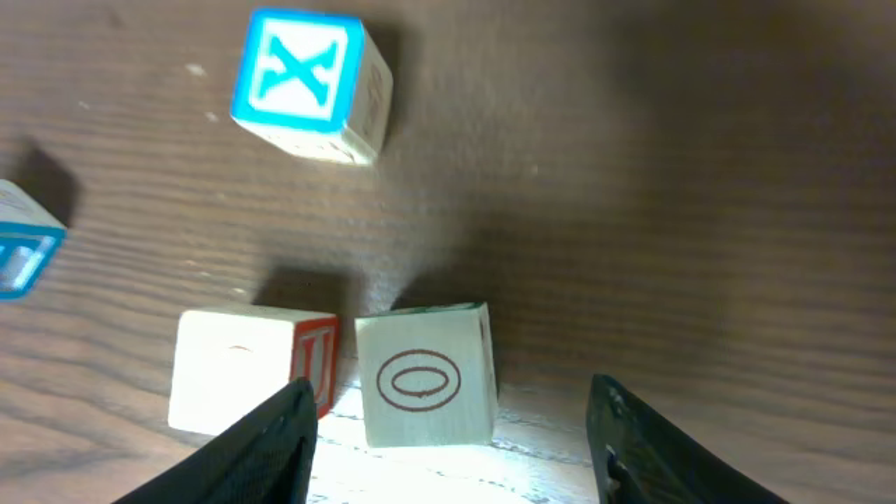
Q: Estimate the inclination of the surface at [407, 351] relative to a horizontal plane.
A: 5 deg.
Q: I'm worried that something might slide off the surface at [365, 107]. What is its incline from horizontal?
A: 89 deg.
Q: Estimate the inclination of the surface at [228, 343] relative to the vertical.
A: 88 deg.
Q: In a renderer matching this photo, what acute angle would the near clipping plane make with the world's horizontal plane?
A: 9 deg.
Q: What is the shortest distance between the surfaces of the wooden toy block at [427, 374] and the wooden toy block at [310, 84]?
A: 43 mm.
